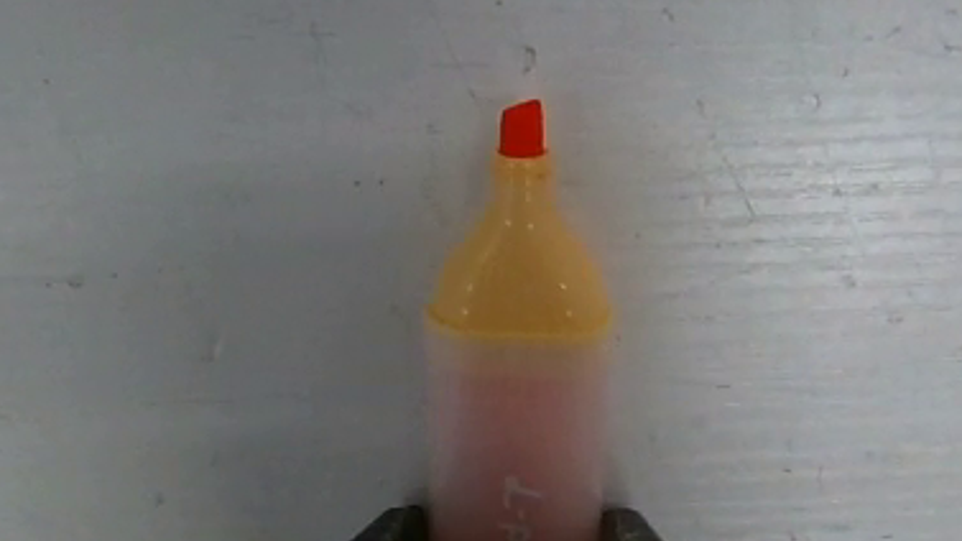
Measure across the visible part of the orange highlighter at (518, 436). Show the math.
Physical size ≈ 2.3 cm
Opposite edges: (432, 436), (603, 436)
Size in the image = 603 − 432 = 171 px
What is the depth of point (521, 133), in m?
0.12
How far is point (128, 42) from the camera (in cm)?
11.4
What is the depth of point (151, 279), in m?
0.13
